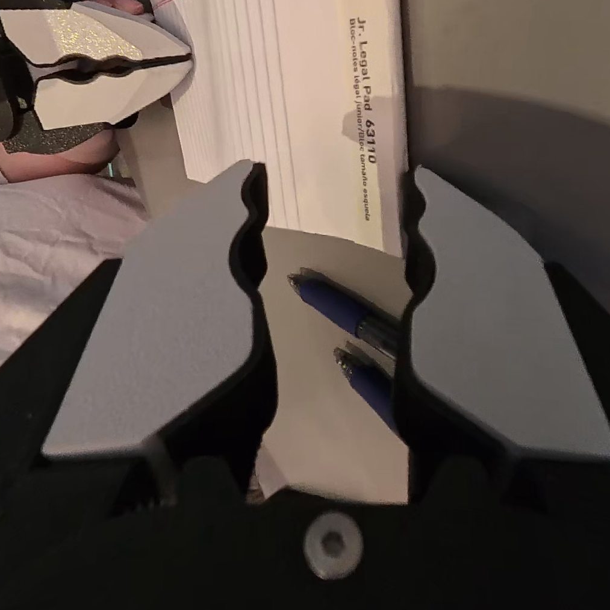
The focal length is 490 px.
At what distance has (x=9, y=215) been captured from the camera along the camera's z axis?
486mm

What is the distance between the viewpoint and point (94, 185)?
52.5 cm

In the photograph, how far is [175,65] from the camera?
22.8cm

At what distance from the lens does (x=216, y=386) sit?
0.07 m

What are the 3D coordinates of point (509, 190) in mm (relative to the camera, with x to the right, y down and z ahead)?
(51, -29, 115)

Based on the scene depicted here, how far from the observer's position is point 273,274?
10.10 inches

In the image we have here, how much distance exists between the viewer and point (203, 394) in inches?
2.82

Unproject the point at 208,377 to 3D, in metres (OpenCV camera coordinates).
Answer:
(-0.014, 0.009, 0.074)

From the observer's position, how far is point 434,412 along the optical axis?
0.07 meters

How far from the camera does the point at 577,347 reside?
7.6 centimetres

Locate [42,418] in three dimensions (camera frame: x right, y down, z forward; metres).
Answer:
(-0.034, 0.014, 0.070)

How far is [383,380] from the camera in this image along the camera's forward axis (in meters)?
0.20
